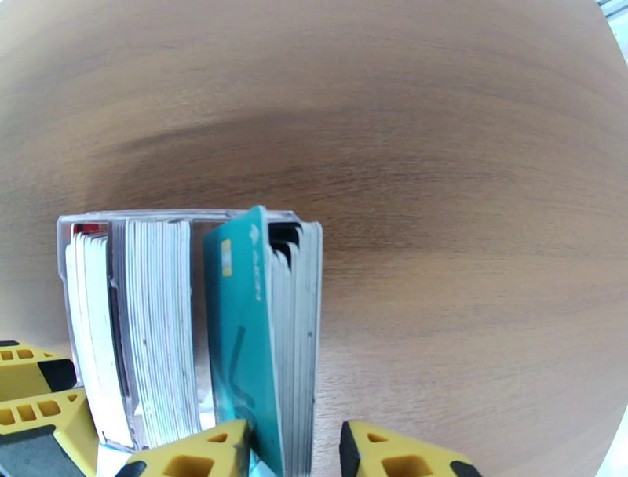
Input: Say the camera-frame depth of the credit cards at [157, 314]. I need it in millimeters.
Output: 94
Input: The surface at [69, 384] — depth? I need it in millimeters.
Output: 118
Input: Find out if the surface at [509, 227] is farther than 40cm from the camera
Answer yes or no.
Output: no
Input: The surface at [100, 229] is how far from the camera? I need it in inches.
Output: 4.1
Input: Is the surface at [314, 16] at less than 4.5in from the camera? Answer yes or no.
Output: no
